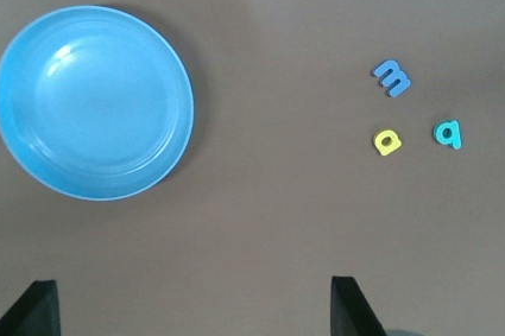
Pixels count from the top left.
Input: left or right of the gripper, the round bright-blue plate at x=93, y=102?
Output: I'm going with left.
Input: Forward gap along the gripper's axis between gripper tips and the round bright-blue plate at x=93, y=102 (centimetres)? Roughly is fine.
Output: The round bright-blue plate at x=93, y=102: 31 centimetres.
